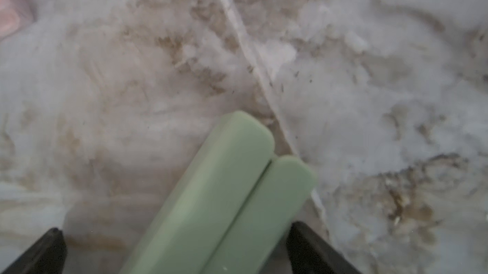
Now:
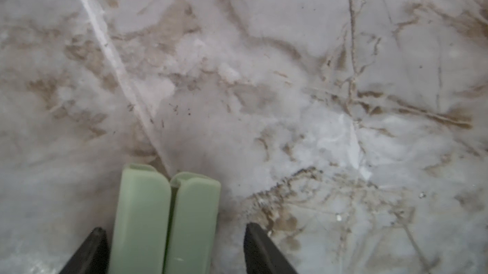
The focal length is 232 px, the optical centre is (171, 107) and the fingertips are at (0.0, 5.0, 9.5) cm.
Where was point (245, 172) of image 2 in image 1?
[371, 149]
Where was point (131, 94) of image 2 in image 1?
[251, 56]
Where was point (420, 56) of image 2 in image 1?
out of view
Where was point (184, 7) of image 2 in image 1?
out of view
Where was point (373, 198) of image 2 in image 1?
out of view
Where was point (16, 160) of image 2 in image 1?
[143, 107]
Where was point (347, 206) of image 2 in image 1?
out of view
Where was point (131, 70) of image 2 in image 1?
[252, 33]
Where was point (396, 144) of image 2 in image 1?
out of view
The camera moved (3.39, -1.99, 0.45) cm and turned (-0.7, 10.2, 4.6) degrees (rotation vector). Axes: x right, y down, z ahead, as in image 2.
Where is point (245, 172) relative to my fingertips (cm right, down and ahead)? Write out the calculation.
Match in image 1: (371, 149)
Lens distortion: small
Without the rotation = (371, 149) rotated by (0.7, -10.2, -4.6) degrees = (310, 129)
Disparity in x = 310 - 245 = 65 px
Pixels from centre = 310 - 171 = 139 px
Depth = (focal length * move right - pixels from centre * move ahead) / disparity = (232 * 3.39 - 139 * 0.45) / 65 = (786.48 - 62.55) / 65 = 723.93 / 65 = 11.1 cm
Right of the camera ~ 3.5 cm
Down from the camera ~ 2.9 cm
Offset = (right, down, depth) - fingertips = (3.5, 2.9, 11.1) - (0.0, 5.0, 9.5) = (3.5, -2.1, 1.6) cm
Between the fingers? no
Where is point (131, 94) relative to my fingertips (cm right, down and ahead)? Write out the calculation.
Match in image 1: (251, 56)
Lens distortion: small
Without the rotation = (251, 56) rotated by (0.7, -10.2, -4.6) degrees = (203, 51)
Disparity in x = 203 - 131 = 72 px
Pixels from centre = 203 - 171 = 32 px
Depth = (focal length * move right - pixels from centre * move ahead) / disparity = (232 * 3.39 - 32 * 0.45) / 72 = (786.48 - 14.4) / 72 = 772.08 / 72 = 10.7 cm
Right of the camera = (x - centre x) * depth / focal length = (131 - 171) * 10.7 / 232 = -1.8 cm
Down from the camera = (y - centre y) * depth / focal length = (94 - 107) * 10.7 / 232 = -0.6 cm
Offset = (right, down, depth) - fingertips = (-1.8, -0.6, 10.7) - (0.0, 5.0, 9.5) = (-1.8, -5.6, 1.2) cm
Between the fingers? no
